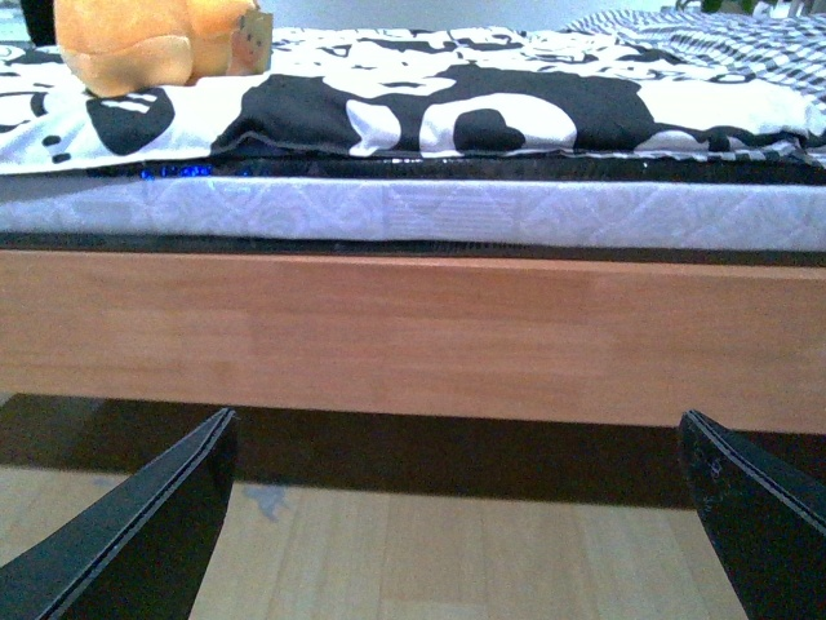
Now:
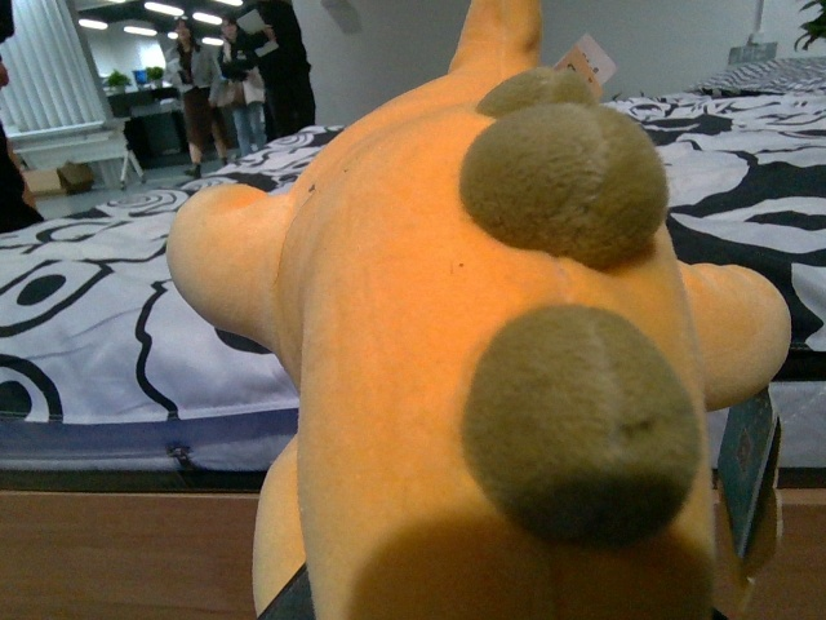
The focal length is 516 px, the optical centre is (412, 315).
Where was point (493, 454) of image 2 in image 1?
moved
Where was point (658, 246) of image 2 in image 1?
moved
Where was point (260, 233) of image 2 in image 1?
out of view
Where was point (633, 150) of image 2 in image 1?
moved
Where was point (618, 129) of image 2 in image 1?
moved
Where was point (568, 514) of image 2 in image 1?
on the gripper
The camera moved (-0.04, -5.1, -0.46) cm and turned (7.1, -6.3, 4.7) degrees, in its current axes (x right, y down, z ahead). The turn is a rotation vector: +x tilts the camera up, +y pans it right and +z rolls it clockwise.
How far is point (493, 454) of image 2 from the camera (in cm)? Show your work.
Same point in image 1: it moved, so can't triangulate
Depth ≈ 4.8 cm
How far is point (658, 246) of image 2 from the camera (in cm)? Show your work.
Same point in image 1: it moved, so can't triangulate
Depth ≈ 6.1 cm
